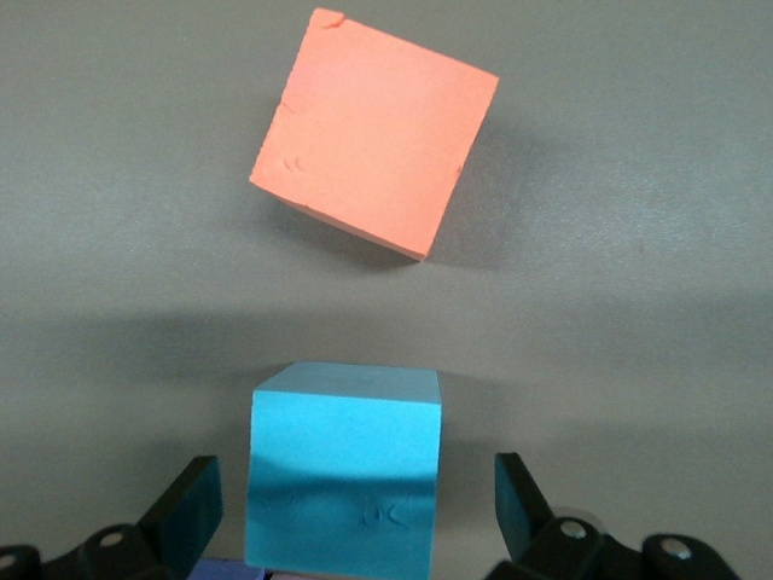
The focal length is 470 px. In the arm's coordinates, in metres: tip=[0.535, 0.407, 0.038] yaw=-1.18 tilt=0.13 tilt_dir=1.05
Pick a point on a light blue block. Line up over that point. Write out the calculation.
Light blue block: at (344, 452)
Going straight down, the gripper lands at: (358, 462)
Gap right in the image ≈ -0.003 m
Gap up in the image ≈ 0.010 m
Image right, in the arm's axes = (cos(yaw), sin(yaw)) = (cos(-1.18), sin(-1.18)) = (0.381, -0.925)
Image up, in the arm's axes = (-sin(yaw), cos(yaw)) = (0.925, 0.381)
Move = gap right × image right + gap up × image up = -0.003 × (0.381, -0.925) + 0.010 × (0.925, 0.381) = (0.008, 0.007) m
Target = tip + move = (0.535, 0.407) + (0.008, 0.007) = (0.543, 0.414) m
Distance to move = √(0.008² + 0.007²) = 0.011 m
Lined up to begin with (within 0.02 m)? 0.011 < 0.02, so yes
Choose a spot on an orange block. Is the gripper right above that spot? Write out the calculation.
Orange block: at (379, 115)
Going straight down, the gripper lands at: (358, 462)
Gap right in the image ≈ 0.010 m
Gap up in the image ≈ 0.115 m
Image right, in the arm's axes = (cos(yaw), sin(yaw)) = (cos(-1.18), sin(-1.18)) = (0.381, -0.925)
Image up, in the arm's axes = (-sin(yaw), cos(yaw)) = (0.925, 0.381)
Move = gap right × image right + gap up × image up = 0.010 × (0.381, -0.925) + 0.115 × (0.925, 0.381) = (0.110, 0.035) m
Target = tip + move = (0.535, 0.407) + (0.110, 0.035) = (0.645, 0.442) m
Distance to move = √(0.110² + 0.035²) = 0.115 m
Lined up (within 0.02 m)? 0.115 ≥ 0.02, so no
